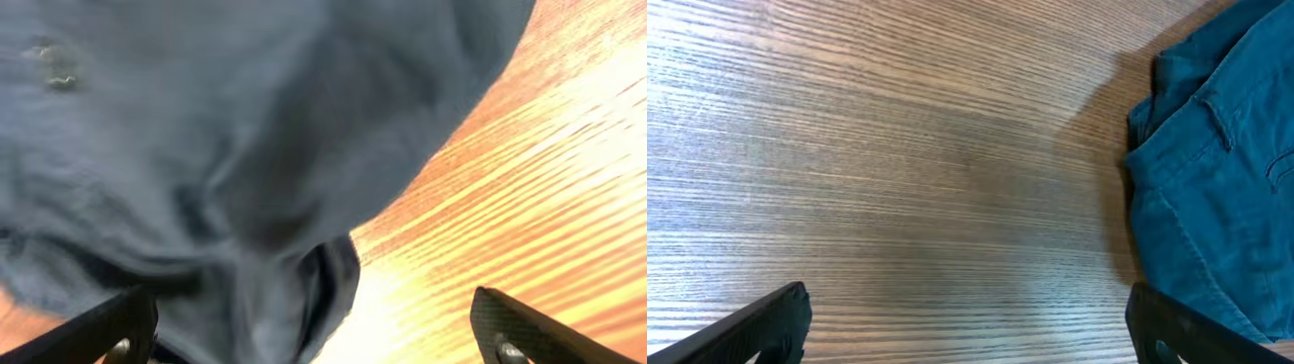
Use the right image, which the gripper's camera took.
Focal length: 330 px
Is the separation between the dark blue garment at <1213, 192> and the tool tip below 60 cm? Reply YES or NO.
YES
